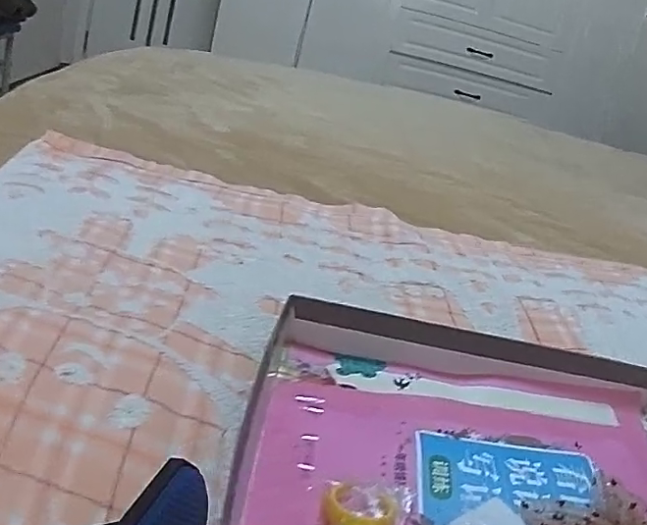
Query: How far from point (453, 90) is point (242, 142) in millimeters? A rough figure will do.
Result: approx. 2015 millimetres
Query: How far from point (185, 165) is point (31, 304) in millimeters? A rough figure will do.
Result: approx. 363 millimetres
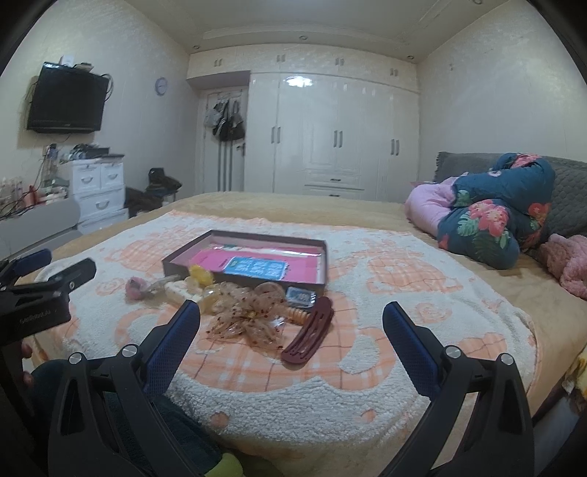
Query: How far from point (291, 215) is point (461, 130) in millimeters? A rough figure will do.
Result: approx. 2125 millimetres
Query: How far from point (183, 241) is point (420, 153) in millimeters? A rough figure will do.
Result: approx. 3120 millimetres
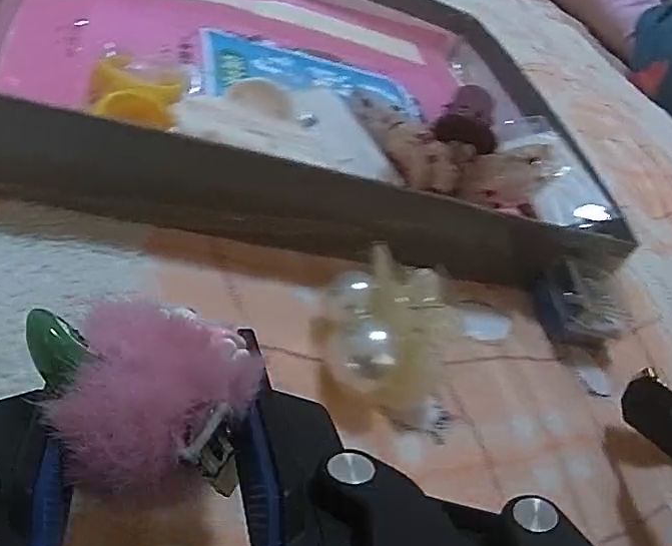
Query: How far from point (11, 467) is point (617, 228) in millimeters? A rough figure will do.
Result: approx. 293 millimetres
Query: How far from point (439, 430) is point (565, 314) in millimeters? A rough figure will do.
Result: approx. 95 millimetres
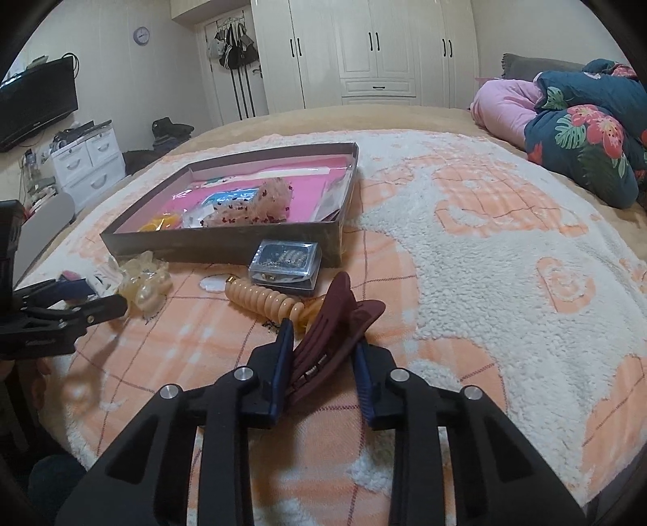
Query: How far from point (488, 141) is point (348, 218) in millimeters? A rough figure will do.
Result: approx. 597 millimetres
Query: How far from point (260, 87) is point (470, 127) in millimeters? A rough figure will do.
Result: approx. 2794 millimetres
